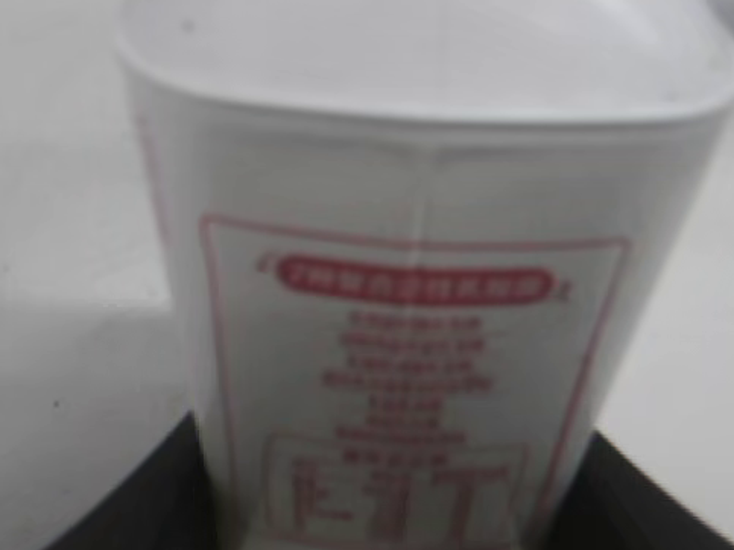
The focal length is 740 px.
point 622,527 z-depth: 3 in
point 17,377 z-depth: 5 in
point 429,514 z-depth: 4 in
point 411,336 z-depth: 3 in
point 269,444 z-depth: 3 in
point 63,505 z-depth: 5 in
